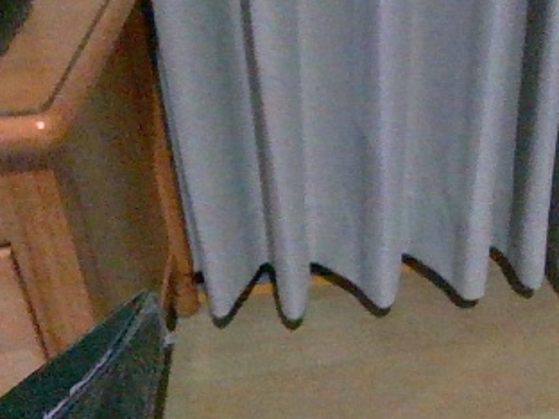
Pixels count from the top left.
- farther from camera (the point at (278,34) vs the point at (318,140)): The point at (318,140).
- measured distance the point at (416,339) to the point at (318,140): 312 mm.
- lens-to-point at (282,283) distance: 953 mm.
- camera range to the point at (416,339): 972 mm.
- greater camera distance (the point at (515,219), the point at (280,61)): The point at (515,219).
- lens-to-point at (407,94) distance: 820 mm.
